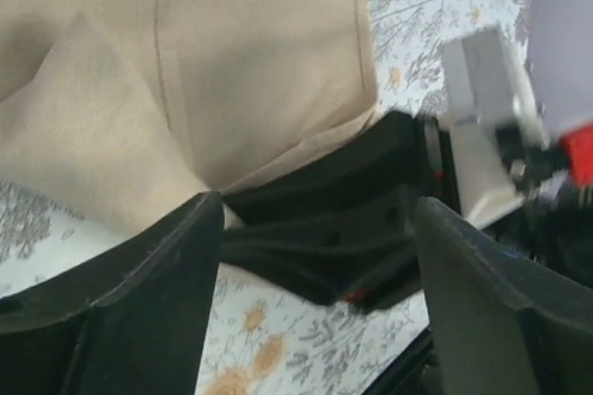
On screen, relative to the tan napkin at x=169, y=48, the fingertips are lower.
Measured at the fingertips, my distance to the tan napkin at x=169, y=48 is 14.9 centimeters.
